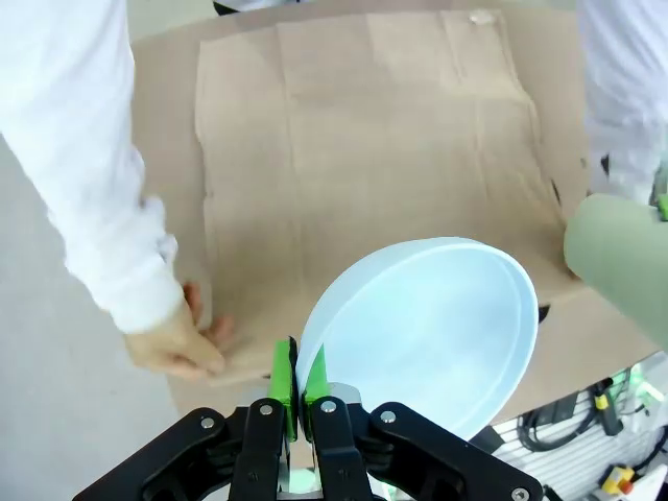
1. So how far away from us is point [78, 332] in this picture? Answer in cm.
126.0 centimetres
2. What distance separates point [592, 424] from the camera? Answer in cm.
68.0 centimetres
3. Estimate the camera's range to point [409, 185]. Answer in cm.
42.7 centimetres
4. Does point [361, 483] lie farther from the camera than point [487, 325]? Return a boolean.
false
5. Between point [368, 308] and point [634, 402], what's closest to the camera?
point [368, 308]
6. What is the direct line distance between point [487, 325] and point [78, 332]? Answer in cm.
156.3 centimetres
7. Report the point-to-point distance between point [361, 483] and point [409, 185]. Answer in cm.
38.4 centimetres
